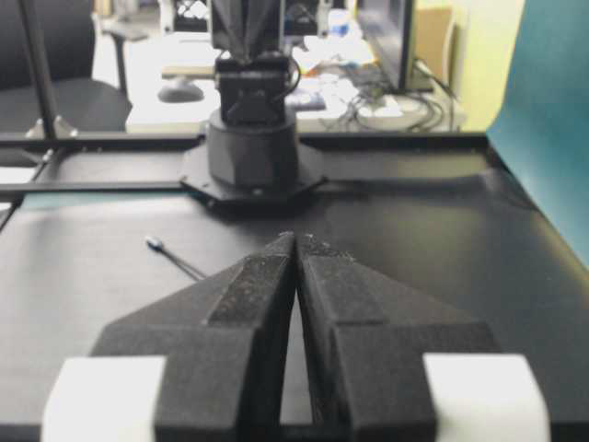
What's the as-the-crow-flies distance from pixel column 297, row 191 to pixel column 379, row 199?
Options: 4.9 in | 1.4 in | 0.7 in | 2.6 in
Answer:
4.9 in
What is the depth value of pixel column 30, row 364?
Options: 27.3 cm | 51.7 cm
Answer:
51.7 cm
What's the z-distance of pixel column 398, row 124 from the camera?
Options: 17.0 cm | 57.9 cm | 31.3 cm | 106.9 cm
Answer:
106.9 cm
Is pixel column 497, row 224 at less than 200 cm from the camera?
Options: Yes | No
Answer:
Yes
